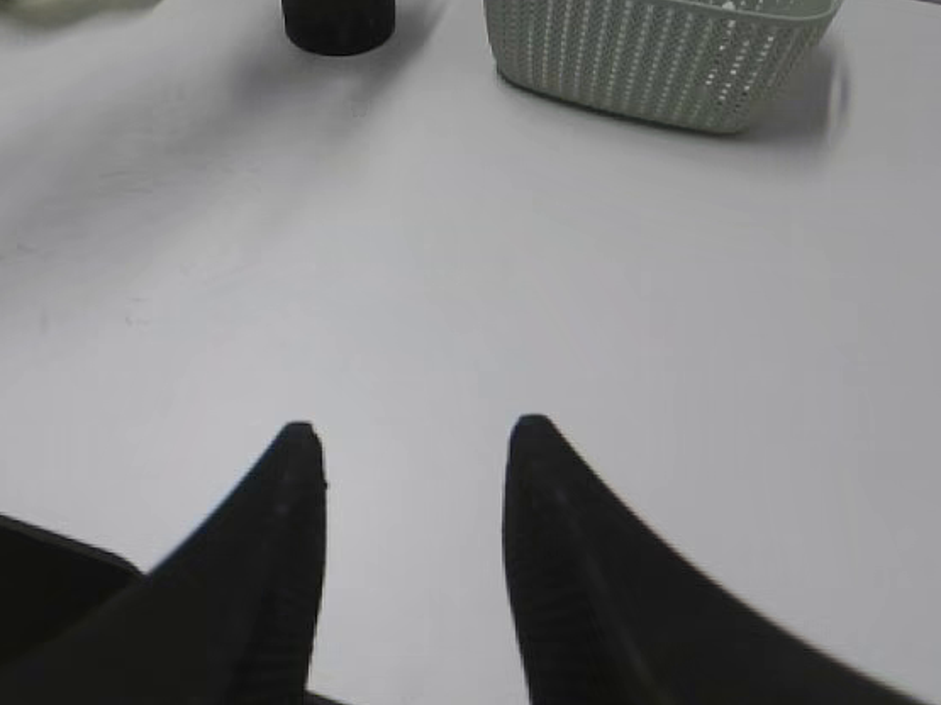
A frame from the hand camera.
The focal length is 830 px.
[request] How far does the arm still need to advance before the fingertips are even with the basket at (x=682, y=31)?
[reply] About 0.365 metres
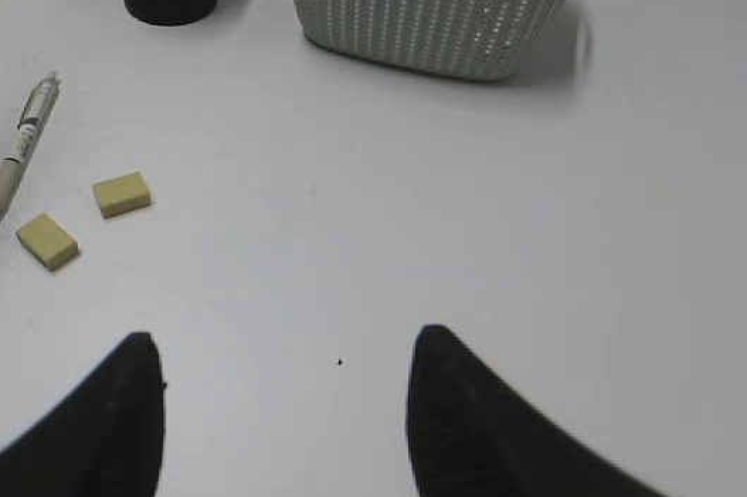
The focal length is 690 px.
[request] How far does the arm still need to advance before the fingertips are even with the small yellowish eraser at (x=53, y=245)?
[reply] About 0.262 metres
